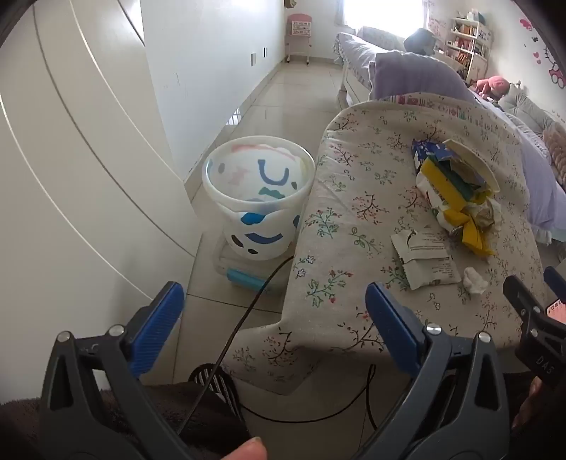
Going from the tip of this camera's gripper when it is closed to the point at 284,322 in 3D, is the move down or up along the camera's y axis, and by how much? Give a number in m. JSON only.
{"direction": "down", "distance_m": 0.059}

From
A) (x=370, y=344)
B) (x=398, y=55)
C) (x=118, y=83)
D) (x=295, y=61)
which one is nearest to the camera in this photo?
(x=370, y=344)

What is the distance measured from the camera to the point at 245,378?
0.253m

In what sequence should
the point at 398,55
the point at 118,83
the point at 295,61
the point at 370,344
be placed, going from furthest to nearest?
the point at 295,61 > the point at 398,55 > the point at 118,83 > the point at 370,344

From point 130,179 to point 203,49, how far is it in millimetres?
612

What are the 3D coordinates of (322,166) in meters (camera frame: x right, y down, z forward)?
(0.073, -0.086, 0.321)

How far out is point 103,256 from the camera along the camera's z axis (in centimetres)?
22.2

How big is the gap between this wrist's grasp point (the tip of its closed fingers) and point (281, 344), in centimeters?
9.8

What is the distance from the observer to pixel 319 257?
22.7 cm

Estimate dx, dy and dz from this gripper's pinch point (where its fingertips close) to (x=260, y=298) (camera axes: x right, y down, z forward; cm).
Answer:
(-3.4, 15.0, 38.4)

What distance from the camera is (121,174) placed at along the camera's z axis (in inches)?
9.97

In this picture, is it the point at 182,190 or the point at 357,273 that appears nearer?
the point at 357,273

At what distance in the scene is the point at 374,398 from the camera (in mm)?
354

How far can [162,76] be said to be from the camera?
0.416 metres

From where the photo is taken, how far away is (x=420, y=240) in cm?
22.0

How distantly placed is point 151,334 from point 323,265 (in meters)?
0.184

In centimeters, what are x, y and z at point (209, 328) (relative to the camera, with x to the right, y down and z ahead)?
(-15.4, 25.2, 46.3)

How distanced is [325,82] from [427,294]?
6.687ft

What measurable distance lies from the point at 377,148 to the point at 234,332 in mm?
494

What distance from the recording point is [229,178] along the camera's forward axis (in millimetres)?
432

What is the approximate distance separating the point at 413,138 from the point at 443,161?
0.177 metres

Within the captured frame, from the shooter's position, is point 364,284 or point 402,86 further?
point 402,86

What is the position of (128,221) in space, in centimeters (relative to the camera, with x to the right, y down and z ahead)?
(-22.4, -0.3, 28.2)

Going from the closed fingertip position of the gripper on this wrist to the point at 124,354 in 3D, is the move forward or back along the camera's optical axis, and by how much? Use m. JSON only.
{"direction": "back", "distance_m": 0.078}

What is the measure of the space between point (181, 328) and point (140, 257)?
0.804 feet

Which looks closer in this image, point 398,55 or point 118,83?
point 118,83

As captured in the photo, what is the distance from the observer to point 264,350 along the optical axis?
0.202 metres
